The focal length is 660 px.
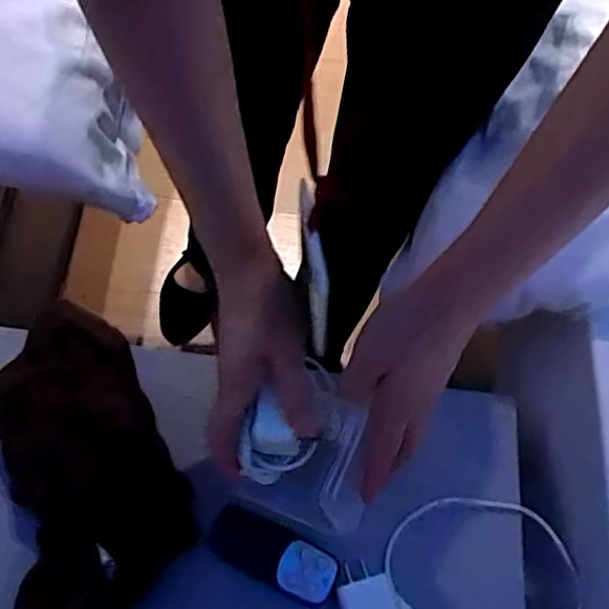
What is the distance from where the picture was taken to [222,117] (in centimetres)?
38.5

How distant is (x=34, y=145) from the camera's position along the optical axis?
1.803ft

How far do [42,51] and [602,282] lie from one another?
498mm

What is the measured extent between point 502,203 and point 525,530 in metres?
0.284

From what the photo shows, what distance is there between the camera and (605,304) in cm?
52.8

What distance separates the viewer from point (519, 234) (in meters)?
0.362

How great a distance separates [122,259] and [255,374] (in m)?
0.810

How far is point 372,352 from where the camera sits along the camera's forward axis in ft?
1.322

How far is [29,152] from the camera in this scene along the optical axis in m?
0.550

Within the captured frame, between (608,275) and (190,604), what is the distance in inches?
15.81

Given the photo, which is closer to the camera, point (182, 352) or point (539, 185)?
point (539, 185)

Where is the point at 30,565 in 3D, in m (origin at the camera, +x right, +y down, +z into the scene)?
(-0.200, 0.190, 0.460)

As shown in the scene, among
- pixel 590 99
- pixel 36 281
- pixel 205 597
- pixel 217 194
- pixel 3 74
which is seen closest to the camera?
pixel 590 99

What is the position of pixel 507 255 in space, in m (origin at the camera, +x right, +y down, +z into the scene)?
(0.109, -0.026, 0.362)

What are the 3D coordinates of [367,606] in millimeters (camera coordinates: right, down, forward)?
(45, 218, 467)

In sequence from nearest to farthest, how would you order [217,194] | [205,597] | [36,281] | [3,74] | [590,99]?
[590,99] → [217,194] → [205,597] → [3,74] → [36,281]

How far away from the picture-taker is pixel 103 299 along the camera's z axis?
112.2cm

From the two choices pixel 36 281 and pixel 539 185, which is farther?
pixel 36 281

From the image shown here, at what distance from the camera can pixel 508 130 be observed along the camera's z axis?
614mm

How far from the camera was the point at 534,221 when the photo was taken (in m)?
0.360

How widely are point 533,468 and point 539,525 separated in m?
0.045

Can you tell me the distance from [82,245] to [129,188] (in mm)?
608

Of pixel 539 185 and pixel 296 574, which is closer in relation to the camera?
pixel 539 185
